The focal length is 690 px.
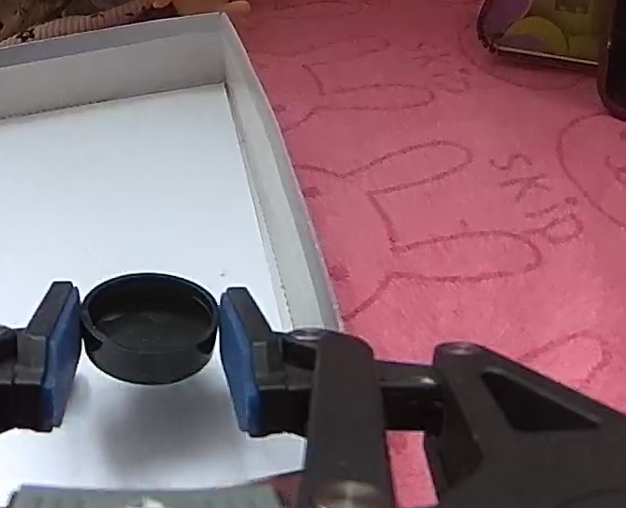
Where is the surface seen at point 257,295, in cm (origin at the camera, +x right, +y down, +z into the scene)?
(-1.6, 1.2, 20.8)

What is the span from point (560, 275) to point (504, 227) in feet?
0.090

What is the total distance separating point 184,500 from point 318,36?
0.312 m

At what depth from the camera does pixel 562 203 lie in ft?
0.776

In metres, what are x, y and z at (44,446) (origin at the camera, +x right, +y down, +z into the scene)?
(-0.066, 0.052, 0.167)

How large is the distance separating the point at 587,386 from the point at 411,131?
0.133 m

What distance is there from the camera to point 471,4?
367 mm

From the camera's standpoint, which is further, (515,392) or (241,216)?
(241,216)

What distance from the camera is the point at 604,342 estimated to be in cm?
18.9

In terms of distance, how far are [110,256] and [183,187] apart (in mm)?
42

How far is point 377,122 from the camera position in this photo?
0.281m

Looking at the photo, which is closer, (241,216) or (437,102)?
(241,216)

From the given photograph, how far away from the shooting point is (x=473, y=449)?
7.6cm

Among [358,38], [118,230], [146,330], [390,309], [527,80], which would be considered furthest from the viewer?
[358,38]

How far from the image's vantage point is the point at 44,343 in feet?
0.343

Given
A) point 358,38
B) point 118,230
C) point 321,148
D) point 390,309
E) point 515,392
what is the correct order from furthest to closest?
point 358,38
point 321,148
point 118,230
point 390,309
point 515,392

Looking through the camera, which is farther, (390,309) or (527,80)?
(527,80)

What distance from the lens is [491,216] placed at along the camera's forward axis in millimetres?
233

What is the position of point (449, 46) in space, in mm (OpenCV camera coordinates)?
(70, -99, 331)

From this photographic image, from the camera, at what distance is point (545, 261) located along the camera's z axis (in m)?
0.216

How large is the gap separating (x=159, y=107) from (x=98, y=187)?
5.8cm

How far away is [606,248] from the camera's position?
0.717ft
